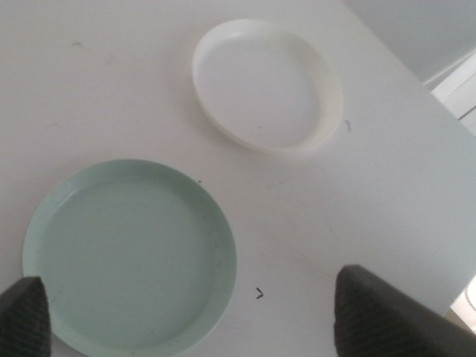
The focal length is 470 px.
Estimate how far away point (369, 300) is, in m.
0.099
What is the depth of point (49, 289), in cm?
40.5
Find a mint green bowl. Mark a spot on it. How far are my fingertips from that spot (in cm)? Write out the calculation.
Where the fingertips would meet: at (195, 310), depth ≈ 11.9 cm
Mint green bowl: at (130, 246), depth ≈ 44.9 cm
Ahead = object depth - fingertip depth = 44.9 - 11.9 = 33.0 cm
Right of the fingertips ≈ -5.1 cm
Down from the fingertips ≈ 2.5 cm
Straight-line distance = √(ahead² + right² + down²) = √(33.0² + (-5.1)² + 2.5²) = 33.5 cm
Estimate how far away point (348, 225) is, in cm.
53.0
